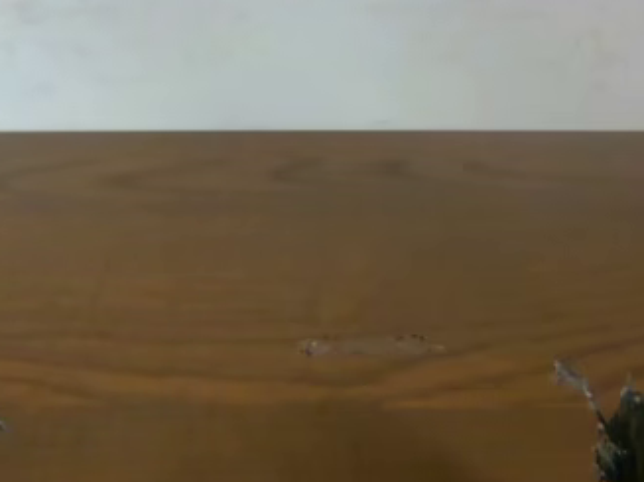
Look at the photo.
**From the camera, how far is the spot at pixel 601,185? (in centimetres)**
53.8

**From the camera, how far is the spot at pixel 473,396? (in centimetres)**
33.4

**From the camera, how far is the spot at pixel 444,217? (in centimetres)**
48.6

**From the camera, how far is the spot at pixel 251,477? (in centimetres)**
28.5

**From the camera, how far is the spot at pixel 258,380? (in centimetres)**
33.6

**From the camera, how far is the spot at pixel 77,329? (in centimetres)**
36.2

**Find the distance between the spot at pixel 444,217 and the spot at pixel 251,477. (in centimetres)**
26.6

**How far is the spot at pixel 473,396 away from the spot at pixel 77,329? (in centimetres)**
22.2

